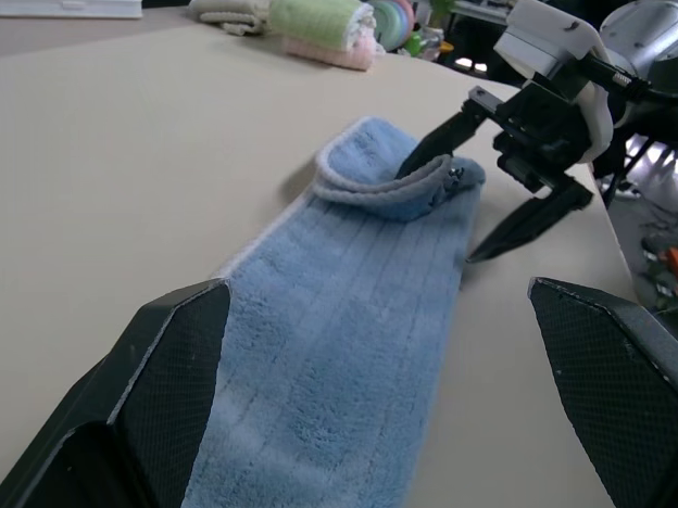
- camera proximity point column 300, row 35 vs point column 573, row 78: point column 573, row 78
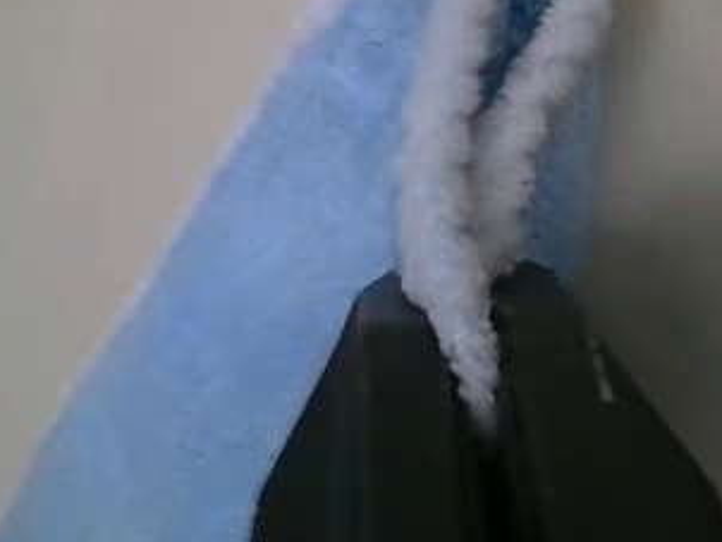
- camera proximity point column 706, row 507 vs point column 352, row 151: point column 706, row 507
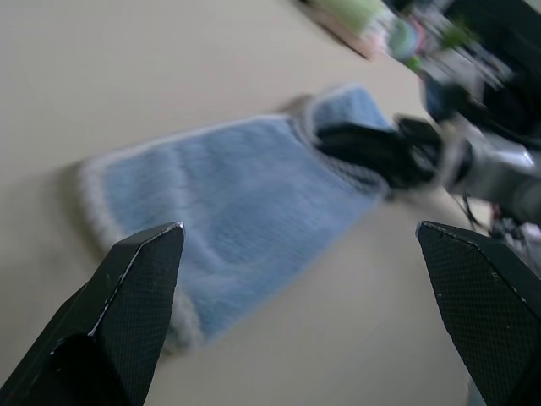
- camera proximity point column 505, row 145 vs point column 200, row 303: point column 200, row 303
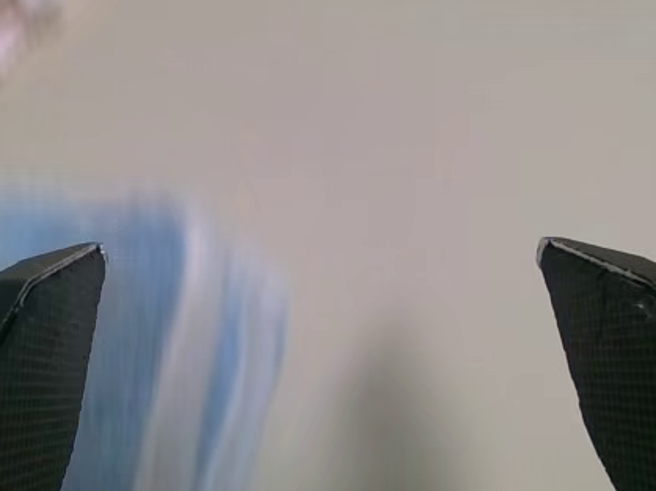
- camera proximity point column 619, row 294 vs point column 159, row 444: point column 619, row 294
